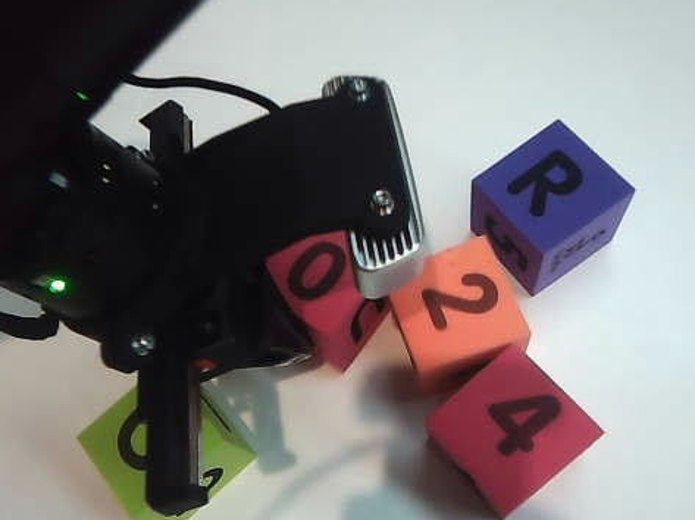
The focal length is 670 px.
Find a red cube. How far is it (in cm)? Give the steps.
Location: (509, 428)
Edges: (463, 469), (559, 387)
Size in pixels = sqrt((559 - 463)^2 + (469 - 387)^2) = 126 px
Physical size ≈ 5.2 cm
Depth = focal length * physical size / size in pixels = 670 * 5.2 / 126 = 27.7 cm
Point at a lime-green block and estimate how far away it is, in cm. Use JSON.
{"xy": [227, 453], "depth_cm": 30.4}
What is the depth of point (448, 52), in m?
0.40
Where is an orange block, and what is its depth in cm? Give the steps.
Location: (459, 315)
Edges: (404, 337), (510, 289)
Size in pixels = sqrt((510 - 404)^2 + (337 - 289)^2) = 116 px
Physical size ≈ 5.0 cm
Depth = focal length * physical size / size in pixels = 670 * 5.0 / 116 = 28.9 cm
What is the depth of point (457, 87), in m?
0.39
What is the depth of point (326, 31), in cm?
42.0
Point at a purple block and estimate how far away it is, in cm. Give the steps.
Location: (547, 204)
Edges: (505, 156), (591, 251)
Size in pixels = sqrt((591 - 505)^2 + (251 - 156)^2) = 128 px
Physical size ≈ 6.3 cm
Depth = focal length * physical size / size in pixels = 670 * 6.3 / 128 = 33.0 cm
